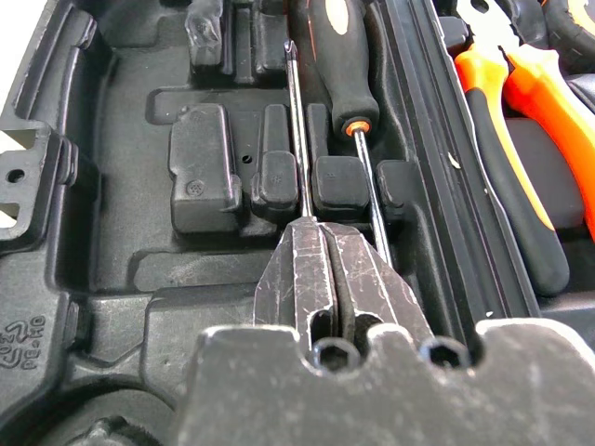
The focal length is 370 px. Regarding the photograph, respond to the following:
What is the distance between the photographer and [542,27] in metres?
0.172

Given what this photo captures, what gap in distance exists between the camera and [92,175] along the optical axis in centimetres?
13.4

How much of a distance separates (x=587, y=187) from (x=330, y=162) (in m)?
0.095

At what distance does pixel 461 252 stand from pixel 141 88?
14.5cm

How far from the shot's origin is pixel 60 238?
0.111 meters

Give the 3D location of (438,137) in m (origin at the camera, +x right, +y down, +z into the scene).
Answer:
(0.052, -0.030, 0.131)

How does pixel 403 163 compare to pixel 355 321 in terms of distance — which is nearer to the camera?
pixel 355 321

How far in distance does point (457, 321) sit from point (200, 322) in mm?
75

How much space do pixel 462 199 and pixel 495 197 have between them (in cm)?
1.0

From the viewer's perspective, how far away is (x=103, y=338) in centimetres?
10.6

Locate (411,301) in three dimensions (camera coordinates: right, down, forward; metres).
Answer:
(0.021, 0.014, 0.066)

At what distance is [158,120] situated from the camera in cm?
15.3

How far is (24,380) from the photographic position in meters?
0.093

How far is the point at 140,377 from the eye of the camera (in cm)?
9.8

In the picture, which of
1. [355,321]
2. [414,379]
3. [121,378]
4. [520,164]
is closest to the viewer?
[414,379]

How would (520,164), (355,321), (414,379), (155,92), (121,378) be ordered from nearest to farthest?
1. (414,379)
2. (355,321)
3. (121,378)
4. (520,164)
5. (155,92)

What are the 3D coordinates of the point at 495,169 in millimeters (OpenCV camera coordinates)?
(70, -18, 126)

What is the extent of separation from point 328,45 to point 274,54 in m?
0.024

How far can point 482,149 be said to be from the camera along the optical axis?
13.0 centimetres

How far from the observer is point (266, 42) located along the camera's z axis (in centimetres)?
16.4

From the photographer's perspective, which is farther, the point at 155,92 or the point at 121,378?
the point at 155,92

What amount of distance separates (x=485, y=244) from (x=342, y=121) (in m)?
0.067
